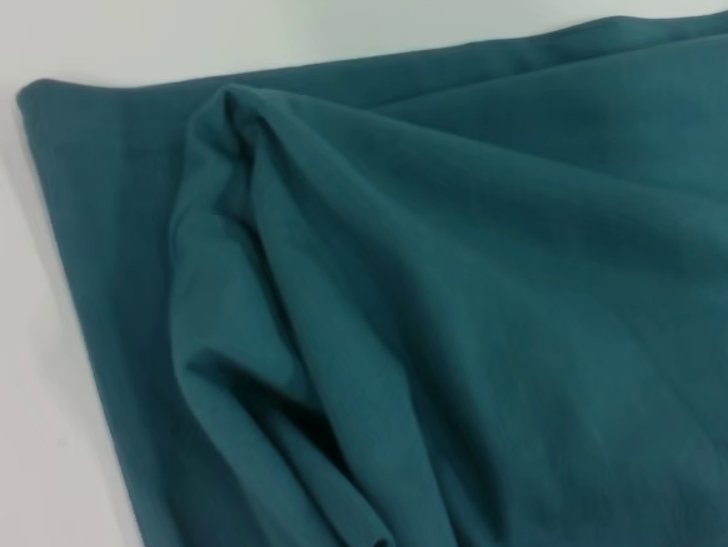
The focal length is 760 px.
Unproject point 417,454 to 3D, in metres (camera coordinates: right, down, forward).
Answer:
(0.014, 0.049, 0.204)

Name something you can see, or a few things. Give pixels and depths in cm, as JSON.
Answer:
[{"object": "table", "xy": [28, 451], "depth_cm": 19.8}]

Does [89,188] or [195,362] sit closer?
[195,362]

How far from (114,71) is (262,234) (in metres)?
0.080

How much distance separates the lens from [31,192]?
0.225 m

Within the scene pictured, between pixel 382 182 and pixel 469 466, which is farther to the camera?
pixel 382 182

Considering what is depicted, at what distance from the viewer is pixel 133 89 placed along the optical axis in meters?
0.241

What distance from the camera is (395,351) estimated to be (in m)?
0.212

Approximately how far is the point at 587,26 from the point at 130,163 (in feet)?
0.628

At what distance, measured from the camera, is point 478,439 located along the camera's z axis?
20.9cm

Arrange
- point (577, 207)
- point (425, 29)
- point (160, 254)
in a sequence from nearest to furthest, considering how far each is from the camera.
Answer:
point (160, 254), point (577, 207), point (425, 29)

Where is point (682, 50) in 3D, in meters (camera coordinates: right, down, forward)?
(0.128, -0.090, 0.310)

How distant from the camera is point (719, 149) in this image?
0.300m

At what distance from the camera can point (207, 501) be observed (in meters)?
0.196

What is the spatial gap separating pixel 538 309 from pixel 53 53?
0.171 metres

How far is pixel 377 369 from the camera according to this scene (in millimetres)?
209

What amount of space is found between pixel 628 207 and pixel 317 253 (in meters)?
0.114

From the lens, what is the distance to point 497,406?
21.3 cm
